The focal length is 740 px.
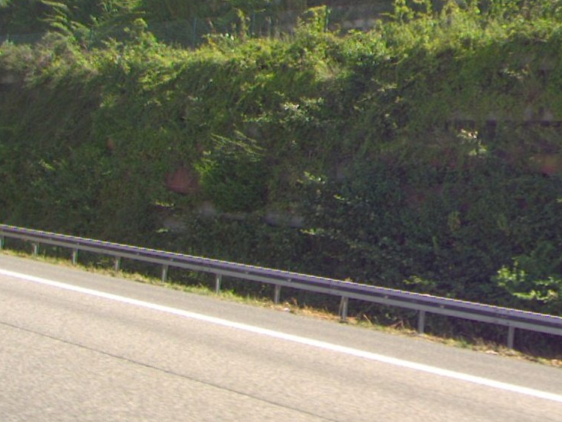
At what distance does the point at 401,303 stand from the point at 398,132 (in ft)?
19.5

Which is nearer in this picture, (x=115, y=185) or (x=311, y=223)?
(x=311, y=223)

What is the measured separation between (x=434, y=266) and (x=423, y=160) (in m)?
2.81

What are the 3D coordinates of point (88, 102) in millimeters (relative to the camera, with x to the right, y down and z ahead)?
(-6748, -3738, 29524)

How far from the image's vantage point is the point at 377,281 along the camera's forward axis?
17.7m

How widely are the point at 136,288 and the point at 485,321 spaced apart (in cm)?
829

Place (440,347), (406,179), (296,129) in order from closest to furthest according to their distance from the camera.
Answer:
(440,347) → (406,179) → (296,129)

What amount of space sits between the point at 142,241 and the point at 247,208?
421 centimetres

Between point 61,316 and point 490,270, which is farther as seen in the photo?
point 490,270

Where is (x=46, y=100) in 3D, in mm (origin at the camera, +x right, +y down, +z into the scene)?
(-8594, -3941, 31125)

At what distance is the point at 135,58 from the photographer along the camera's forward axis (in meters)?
28.5

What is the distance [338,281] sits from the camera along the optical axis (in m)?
19.3

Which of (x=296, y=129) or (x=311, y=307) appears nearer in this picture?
(x=311, y=307)

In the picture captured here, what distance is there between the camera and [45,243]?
2321 centimetres

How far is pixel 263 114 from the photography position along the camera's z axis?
22193 mm

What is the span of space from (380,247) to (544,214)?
14.2ft

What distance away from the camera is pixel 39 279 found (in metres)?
17.0

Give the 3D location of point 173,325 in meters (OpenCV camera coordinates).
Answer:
(-1.59, 1.70, 11.89)

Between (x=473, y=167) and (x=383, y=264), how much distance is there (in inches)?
127

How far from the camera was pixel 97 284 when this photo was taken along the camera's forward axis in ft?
57.6

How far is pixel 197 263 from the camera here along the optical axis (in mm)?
18719

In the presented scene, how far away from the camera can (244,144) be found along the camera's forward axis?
74.7 ft

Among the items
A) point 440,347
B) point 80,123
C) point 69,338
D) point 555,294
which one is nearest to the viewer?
point 69,338
